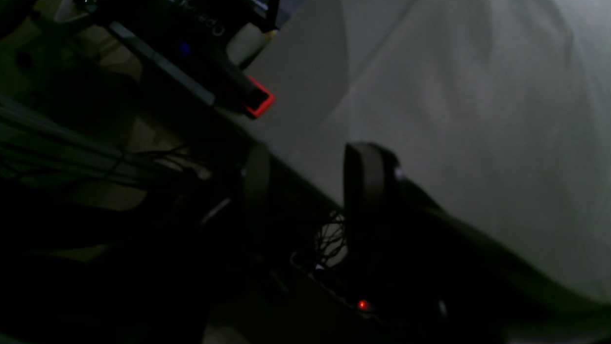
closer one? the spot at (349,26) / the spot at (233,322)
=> the spot at (349,26)
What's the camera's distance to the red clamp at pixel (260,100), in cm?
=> about 26.3cm
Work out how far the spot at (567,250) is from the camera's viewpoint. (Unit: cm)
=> about 21.7cm
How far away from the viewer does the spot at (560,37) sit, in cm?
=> about 26.3cm
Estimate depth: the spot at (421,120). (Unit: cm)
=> about 25.8cm
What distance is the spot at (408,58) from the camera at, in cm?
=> about 27.3cm
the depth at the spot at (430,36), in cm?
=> about 27.6cm
